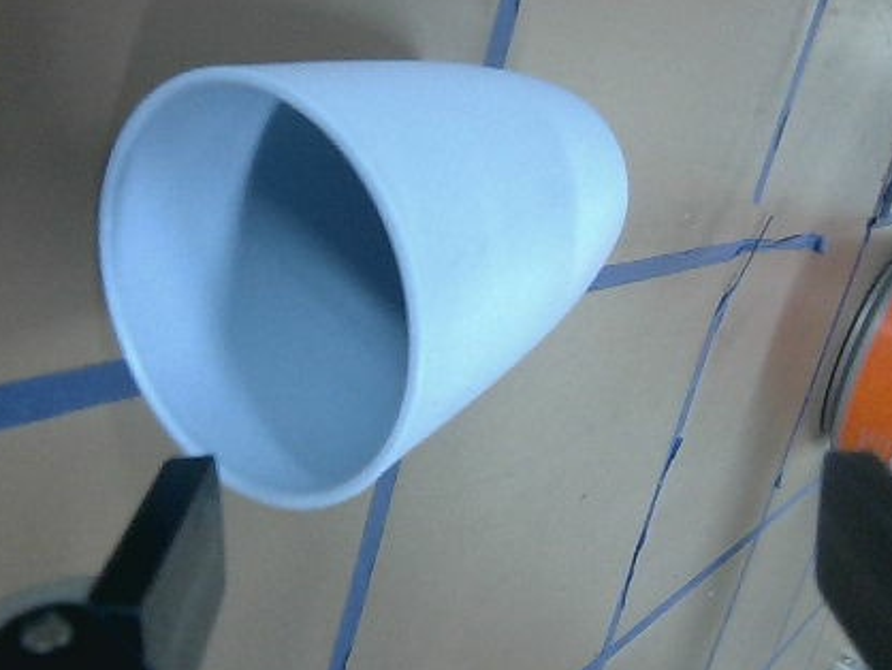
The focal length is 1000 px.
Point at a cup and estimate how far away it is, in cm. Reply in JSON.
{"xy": [440, 208], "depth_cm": 15.8}
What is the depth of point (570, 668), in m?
0.51
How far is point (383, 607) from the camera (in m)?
0.33
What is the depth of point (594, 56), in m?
0.32
